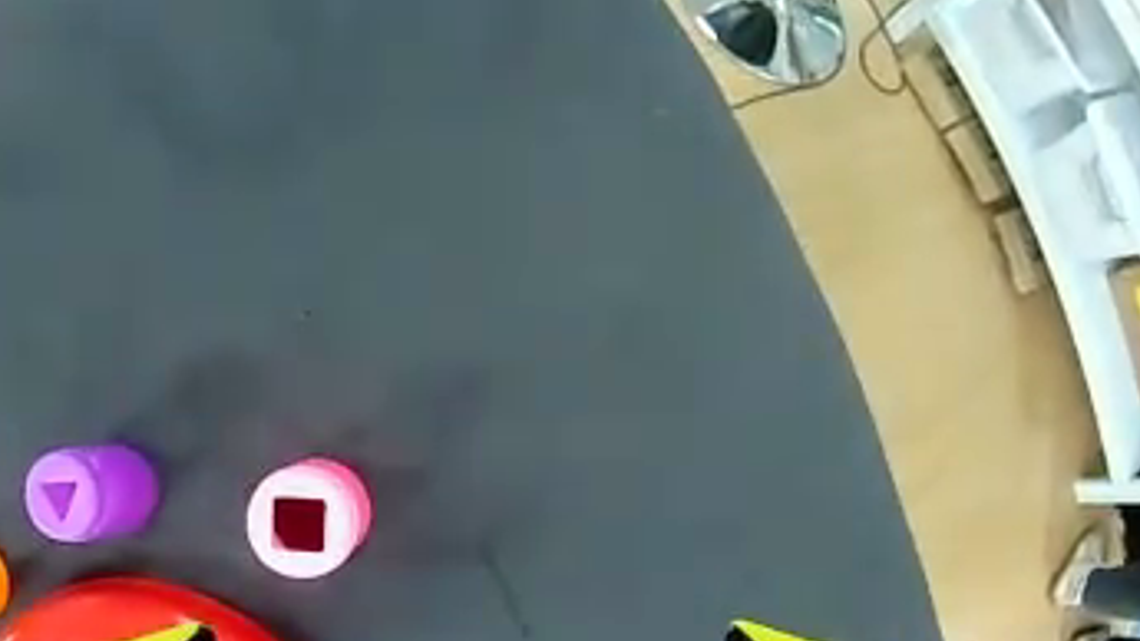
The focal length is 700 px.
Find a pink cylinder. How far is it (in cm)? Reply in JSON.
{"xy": [312, 510], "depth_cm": 21.9}
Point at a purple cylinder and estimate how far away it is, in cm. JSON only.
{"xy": [84, 493], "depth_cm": 20.0}
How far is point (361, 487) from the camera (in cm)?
25.6
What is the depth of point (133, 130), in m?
0.263
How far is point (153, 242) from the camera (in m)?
0.260
